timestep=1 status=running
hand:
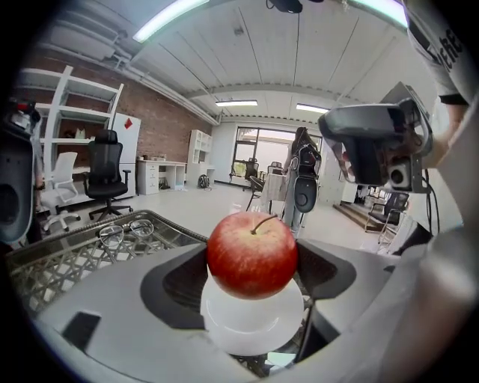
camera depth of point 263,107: 2.83 meters
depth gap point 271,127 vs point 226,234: 3.52 meters
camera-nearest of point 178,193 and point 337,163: point 178,193
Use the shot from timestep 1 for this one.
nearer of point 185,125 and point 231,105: point 231,105
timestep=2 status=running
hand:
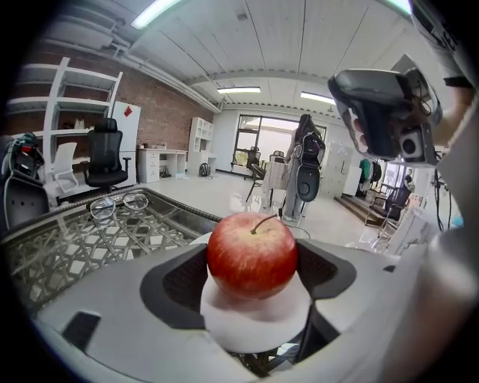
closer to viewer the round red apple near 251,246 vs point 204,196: the round red apple near 251,246
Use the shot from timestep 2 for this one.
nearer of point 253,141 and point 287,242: point 287,242
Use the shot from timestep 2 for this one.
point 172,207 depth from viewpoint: 0.22 meters
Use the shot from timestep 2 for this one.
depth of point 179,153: 2.42 meters
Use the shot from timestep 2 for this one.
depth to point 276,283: 0.08 meters
